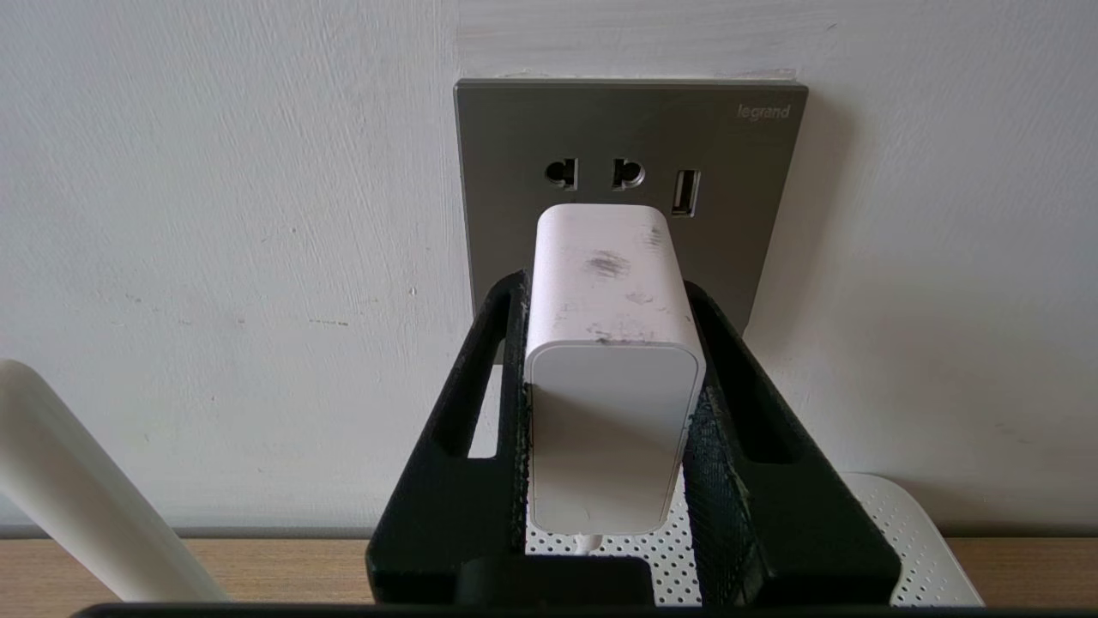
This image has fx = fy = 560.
est. length of the white adapter = 0.071 m
width across the white adapter = 0.029 m
lens-to-dark grey wall socket distance = 0.145 m
depth to the white adapter = 0.088 m
